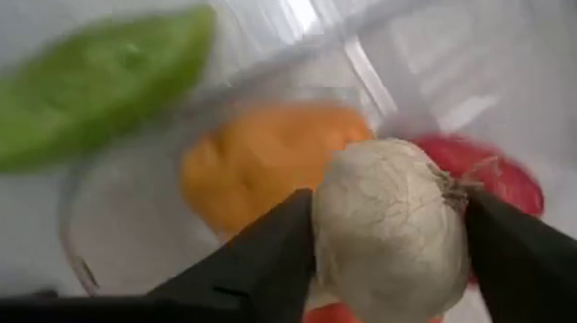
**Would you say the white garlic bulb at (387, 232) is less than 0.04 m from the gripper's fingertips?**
yes

